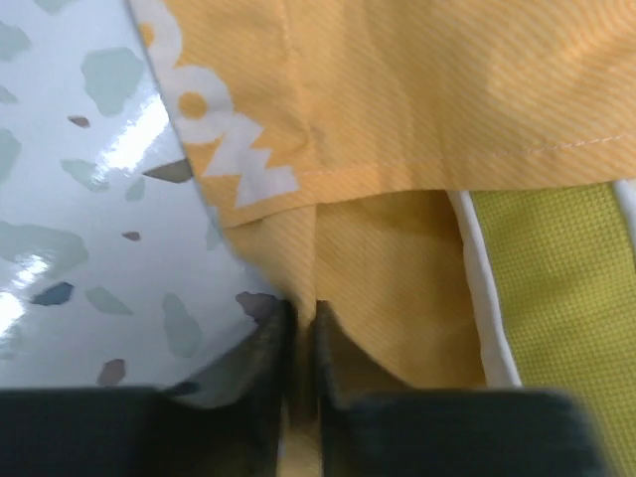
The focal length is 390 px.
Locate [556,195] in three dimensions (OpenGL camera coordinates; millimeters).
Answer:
(76, 15, -125)

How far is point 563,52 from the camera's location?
121mm

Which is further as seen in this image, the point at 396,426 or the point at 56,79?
the point at 56,79

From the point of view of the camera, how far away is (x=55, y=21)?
11.2 cm

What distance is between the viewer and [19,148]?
4.38 inches

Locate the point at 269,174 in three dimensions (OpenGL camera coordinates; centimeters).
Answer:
(-1.8, 2.2, -12.9)

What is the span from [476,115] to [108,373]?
5.78 inches

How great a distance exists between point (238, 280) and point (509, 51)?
0.118 metres

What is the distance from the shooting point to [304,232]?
0.130 metres

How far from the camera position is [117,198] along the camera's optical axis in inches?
4.86

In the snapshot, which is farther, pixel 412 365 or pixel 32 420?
pixel 412 365

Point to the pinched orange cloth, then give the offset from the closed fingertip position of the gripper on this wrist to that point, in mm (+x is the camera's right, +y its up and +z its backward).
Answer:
[378, 257], offset (29, 18, 1)

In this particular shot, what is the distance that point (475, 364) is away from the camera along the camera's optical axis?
147 millimetres

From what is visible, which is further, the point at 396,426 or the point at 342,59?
the point at 342,59

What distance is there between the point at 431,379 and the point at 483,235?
6.0cm

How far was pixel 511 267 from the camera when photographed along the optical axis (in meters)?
0.128

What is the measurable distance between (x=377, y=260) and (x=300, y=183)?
43mm

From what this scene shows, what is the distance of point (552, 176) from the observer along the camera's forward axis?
123mm
